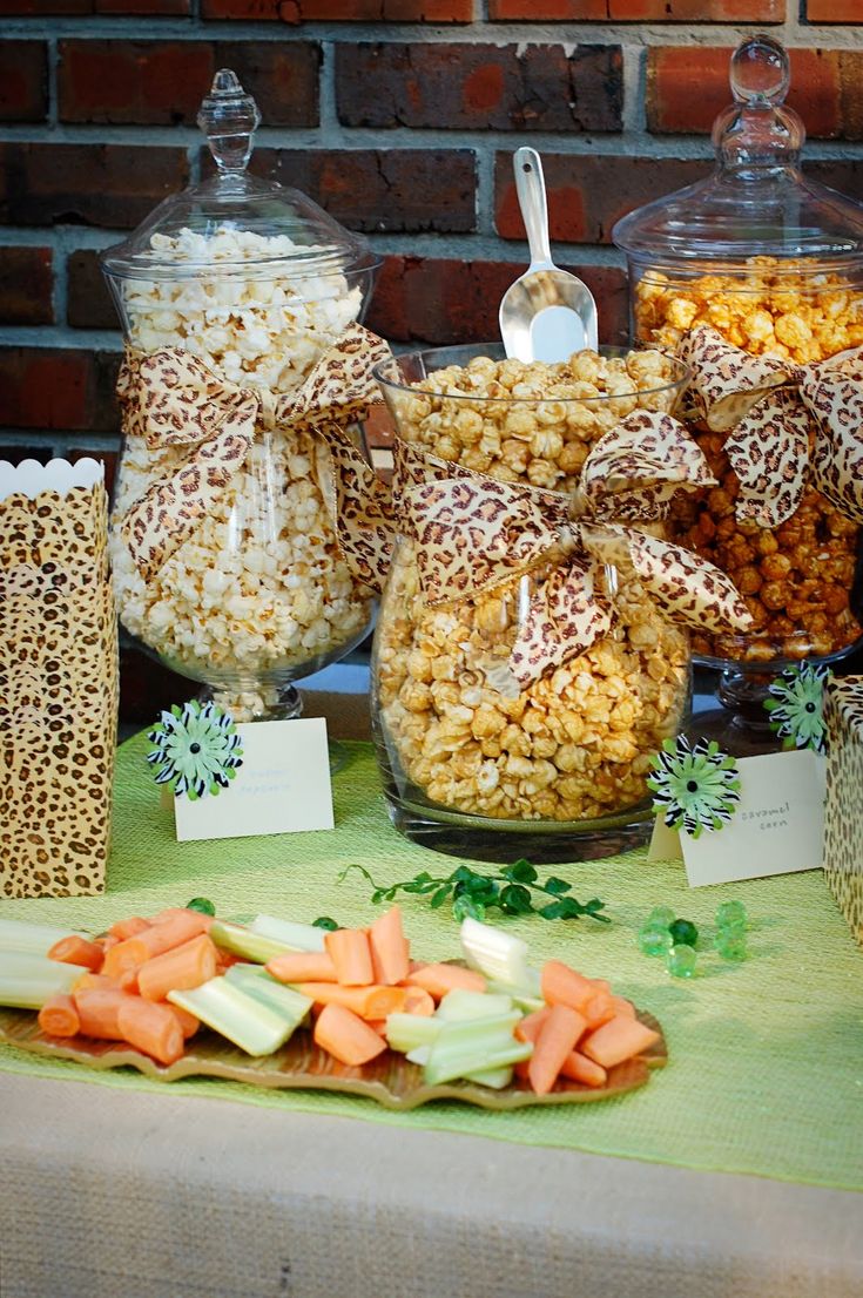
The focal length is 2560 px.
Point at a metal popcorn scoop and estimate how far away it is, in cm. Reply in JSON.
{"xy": [544, 285], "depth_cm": 146.7}
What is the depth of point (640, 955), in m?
1.26
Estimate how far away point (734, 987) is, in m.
1.23
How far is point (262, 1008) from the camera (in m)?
1.15
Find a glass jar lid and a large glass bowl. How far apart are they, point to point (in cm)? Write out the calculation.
Glass jar lid: at (236, 216), depth: about 145.4 cm
Large glass bowl: at (460, 648), depth: about 132.6 cm
Difference in the image plane: about 27.6 cm
Depth difference = 145.4 - 132.6 = 12.8 cm
Straight-line distance = sqrt(difference in the image plane^2 + depth difference^2) = sqrt(27.6^2 + 12.8^2) = 30.4 cm
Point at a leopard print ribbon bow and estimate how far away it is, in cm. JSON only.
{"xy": [564, 540], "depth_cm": 130.7}
